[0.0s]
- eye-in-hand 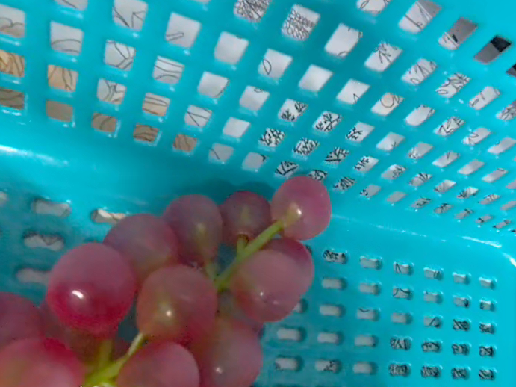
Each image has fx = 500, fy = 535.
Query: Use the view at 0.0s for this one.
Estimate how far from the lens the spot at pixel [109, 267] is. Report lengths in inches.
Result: 4.7 in
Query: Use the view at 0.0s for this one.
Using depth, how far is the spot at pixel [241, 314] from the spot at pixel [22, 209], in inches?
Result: 2.5 in
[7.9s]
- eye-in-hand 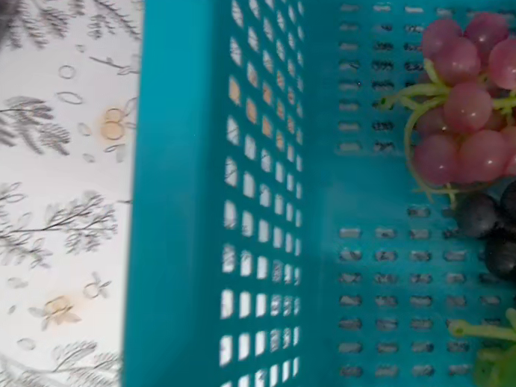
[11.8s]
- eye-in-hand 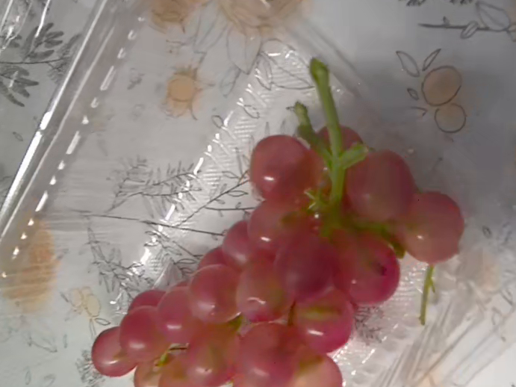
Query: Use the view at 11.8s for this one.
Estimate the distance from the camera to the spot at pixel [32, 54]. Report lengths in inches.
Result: 10.0 in
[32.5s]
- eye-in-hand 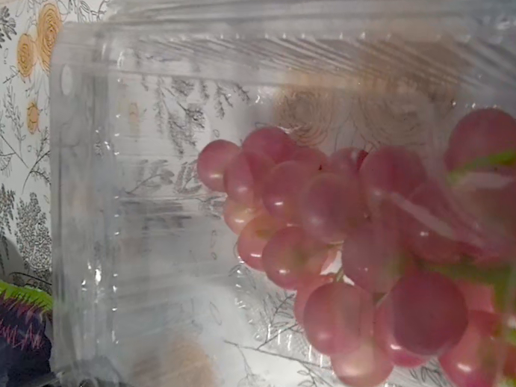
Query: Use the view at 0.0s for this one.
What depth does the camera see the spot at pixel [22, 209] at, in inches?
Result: 5.7 in
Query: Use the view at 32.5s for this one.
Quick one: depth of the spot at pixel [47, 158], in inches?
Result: 14.0 in
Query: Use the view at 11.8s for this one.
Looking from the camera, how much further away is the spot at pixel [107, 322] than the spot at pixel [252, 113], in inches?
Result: 1.7 in
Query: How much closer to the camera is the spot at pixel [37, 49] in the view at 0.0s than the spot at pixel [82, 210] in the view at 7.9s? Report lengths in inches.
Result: 4.2 in
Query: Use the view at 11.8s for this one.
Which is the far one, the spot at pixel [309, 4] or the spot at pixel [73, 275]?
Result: The spot at pixel [73, 275]
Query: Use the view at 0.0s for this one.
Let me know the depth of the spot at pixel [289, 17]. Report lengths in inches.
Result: 4.4 in
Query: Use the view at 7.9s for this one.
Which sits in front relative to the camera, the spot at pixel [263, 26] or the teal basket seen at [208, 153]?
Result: The teal basket seen at [208, 153]
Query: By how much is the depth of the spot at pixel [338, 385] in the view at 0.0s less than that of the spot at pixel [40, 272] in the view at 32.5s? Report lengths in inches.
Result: 8.0 in
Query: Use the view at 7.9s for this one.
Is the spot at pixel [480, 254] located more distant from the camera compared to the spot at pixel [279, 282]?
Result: Yes
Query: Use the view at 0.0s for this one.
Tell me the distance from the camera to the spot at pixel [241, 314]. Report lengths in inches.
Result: 5.3 in
